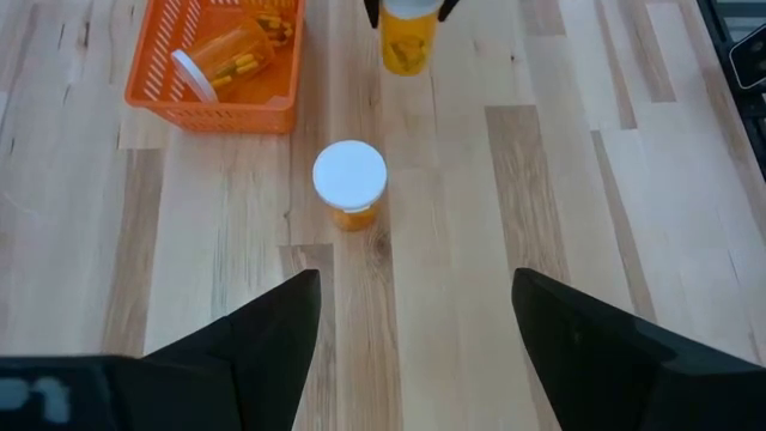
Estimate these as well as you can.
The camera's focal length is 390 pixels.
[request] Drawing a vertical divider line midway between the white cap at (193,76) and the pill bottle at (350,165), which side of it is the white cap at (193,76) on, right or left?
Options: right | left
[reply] left
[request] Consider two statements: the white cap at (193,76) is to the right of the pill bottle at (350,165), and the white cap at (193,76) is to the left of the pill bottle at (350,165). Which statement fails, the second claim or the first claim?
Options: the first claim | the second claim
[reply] the first claim
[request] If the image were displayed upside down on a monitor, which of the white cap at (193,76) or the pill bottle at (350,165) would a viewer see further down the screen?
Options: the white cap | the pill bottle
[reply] the white cap
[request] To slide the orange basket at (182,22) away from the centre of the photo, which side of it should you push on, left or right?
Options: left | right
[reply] right
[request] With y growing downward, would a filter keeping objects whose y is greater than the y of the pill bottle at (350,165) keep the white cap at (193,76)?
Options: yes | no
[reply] no
